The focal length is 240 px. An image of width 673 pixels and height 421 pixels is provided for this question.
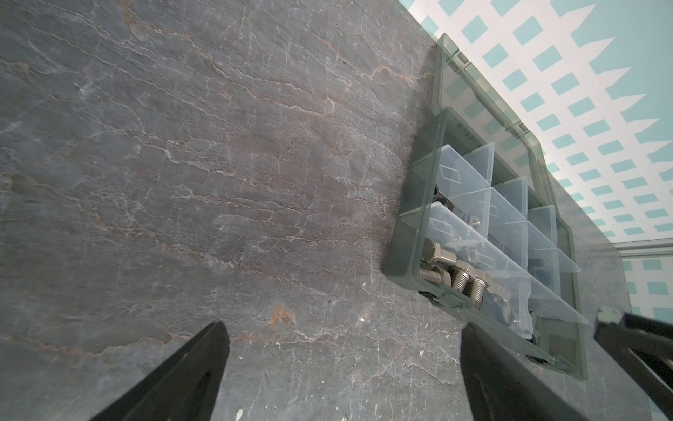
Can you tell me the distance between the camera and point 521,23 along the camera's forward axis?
37.4 cm

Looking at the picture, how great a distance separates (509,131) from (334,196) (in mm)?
413

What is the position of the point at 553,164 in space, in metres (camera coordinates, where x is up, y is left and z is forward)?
(0.084, -0.492, 0.542)

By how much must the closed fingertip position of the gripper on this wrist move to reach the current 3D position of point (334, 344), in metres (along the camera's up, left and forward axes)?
(-0.057, 0.004, 0.098)

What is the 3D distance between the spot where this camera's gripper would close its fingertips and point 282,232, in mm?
114

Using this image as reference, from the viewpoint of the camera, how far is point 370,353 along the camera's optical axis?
20.6 centimetres

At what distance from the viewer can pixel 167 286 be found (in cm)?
14.9

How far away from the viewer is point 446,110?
0.272m

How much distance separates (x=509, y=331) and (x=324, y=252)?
7.73 inches

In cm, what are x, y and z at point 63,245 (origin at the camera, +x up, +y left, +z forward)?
(-2.2, 15.6, 13.1)

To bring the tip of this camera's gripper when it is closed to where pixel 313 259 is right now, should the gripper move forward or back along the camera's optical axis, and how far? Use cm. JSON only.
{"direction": "forward", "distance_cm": 10.7}

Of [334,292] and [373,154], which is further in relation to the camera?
[373,154]

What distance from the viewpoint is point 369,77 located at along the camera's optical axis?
29.3cm

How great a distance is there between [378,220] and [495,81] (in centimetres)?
40.4

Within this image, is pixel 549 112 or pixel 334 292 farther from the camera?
pixel 549 112

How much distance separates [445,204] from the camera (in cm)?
28.9

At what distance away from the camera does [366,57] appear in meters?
0.299

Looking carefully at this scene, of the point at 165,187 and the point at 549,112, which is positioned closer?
the point at 165,187

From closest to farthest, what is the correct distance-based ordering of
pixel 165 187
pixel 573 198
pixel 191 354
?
pixel 191 354 → pixel 165 187 → pixel 573 198

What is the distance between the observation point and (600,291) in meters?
0.496

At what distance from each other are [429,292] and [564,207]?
0.520 meters

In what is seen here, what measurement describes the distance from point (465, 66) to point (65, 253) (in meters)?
0.530

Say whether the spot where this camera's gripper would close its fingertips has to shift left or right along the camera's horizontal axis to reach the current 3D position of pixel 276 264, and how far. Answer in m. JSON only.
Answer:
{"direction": "left", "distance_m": 0.050}

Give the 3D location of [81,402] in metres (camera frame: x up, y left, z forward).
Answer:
(-0.096, 0.134, 0.122)

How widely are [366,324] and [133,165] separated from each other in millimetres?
211

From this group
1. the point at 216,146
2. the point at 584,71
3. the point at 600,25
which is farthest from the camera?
the point at 584,71

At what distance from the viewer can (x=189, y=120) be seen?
17.9 cm
